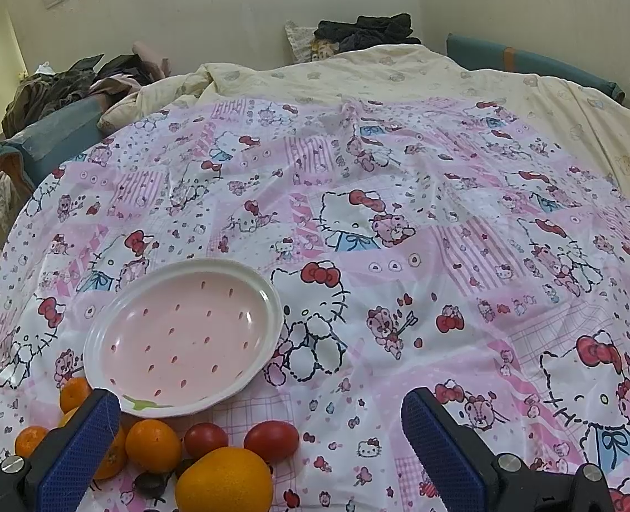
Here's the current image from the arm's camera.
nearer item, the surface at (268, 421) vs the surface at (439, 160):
the surface at (268, 421)
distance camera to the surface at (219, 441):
21 centimetres
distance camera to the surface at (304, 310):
32 centimetres
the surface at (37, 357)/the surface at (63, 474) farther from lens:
the surface at (37, 357)
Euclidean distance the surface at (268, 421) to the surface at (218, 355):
10 centimetres
